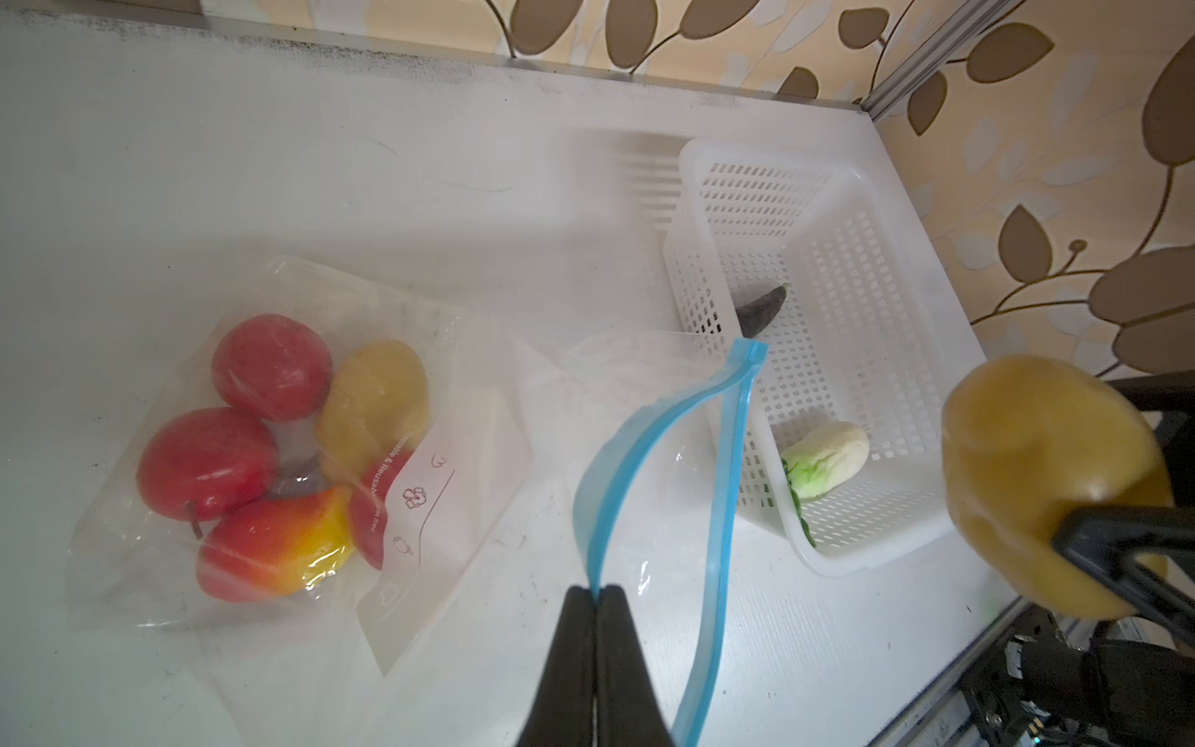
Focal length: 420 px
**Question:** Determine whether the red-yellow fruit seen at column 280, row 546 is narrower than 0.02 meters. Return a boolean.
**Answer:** False

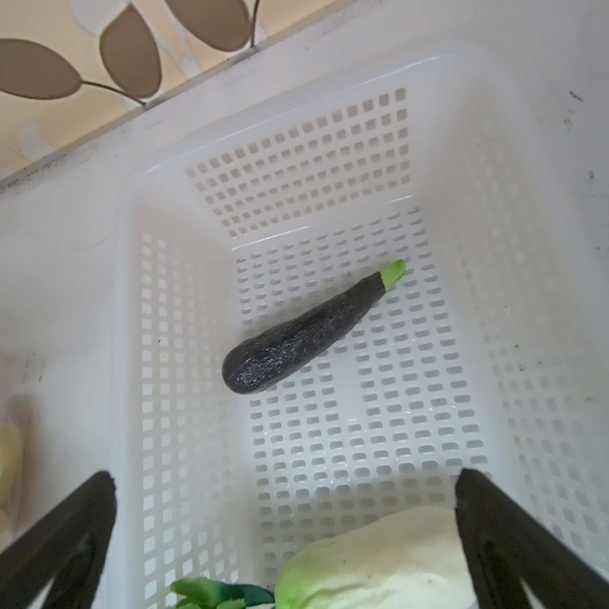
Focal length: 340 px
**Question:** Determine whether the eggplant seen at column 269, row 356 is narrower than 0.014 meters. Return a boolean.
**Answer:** False

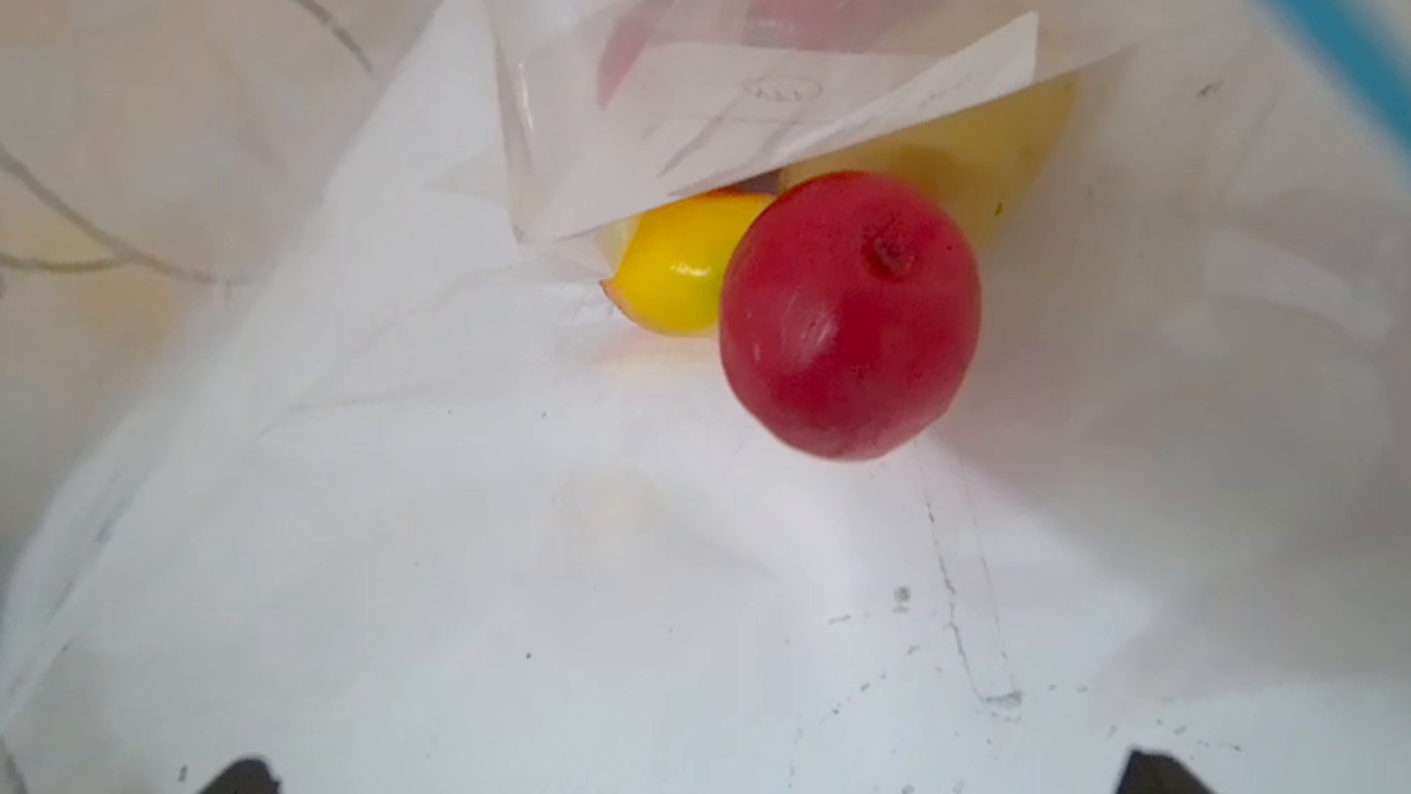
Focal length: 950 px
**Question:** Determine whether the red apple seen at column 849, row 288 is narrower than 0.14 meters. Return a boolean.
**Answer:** True

